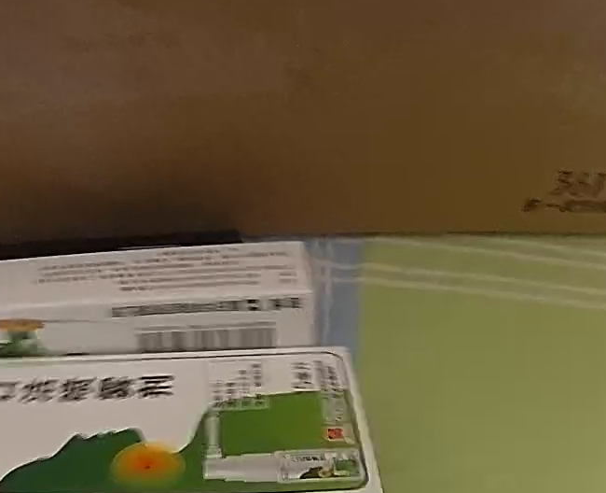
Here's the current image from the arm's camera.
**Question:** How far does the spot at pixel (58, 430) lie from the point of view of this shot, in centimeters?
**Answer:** 15 cm

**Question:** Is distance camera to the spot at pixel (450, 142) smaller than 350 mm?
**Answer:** Yes

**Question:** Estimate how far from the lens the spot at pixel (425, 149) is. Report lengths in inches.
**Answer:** 9 in

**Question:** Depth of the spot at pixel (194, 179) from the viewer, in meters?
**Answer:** 0.22 m

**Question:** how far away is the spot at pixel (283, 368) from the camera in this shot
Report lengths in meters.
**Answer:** 0.18 m

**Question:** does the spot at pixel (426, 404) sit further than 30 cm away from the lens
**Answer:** No

